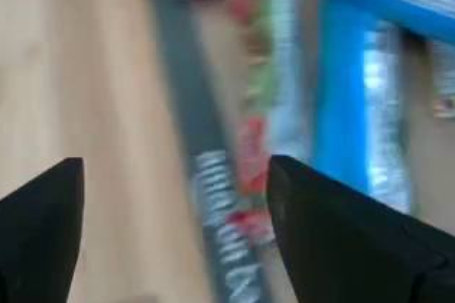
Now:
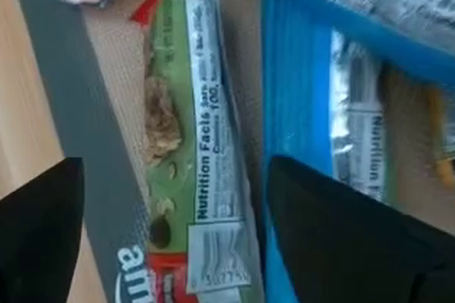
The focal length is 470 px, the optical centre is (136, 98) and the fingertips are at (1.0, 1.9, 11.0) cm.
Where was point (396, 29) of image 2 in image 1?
[409, 3]
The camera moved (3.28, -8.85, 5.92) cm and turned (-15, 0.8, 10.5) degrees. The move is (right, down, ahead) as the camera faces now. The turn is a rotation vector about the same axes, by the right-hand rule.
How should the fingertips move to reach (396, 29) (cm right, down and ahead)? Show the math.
Same point in image 1: (409, 3)
Lens distortion: small
Corrected for the turn = (409, 3) rotated by (15, -0.8, -10.5) degrees = (394, -189)
Shift in y = -189 - 29 = -218 px
Pixels from centre = -189 - 98 = -287 px
Depth = (focal length · move down - pixels from centre · move ahead) / shift = (470 · (-8.85) - (-287) · 5.92) / (-218) = (-4159.5 - (-1699.04)) / (-218) = -2460.46 / (-218) = 11.3 cm
Right of the camera = (x - centre x) · depth / focal length = (396 - 136) · 11.3 / 470 = 6.3 cm
Down from the camera = (y - centre y) · depth / focal length = (29 - 98) · 11.3 / 470 = -1.7 cm
From the fingertips = (right, down, depth) - fingertips = (6.3, -1.7, 11.3) - (1.0, 1.9, 11.0) = (5.3, -3.6, 0.3) cm
Would the fingertips close on that exact spot? no
